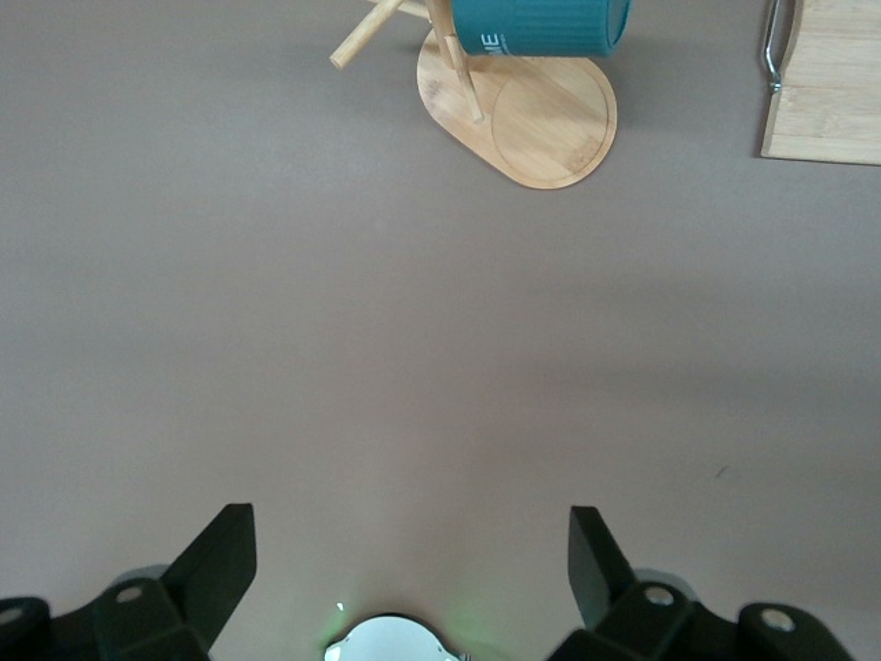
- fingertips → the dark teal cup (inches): 12.1
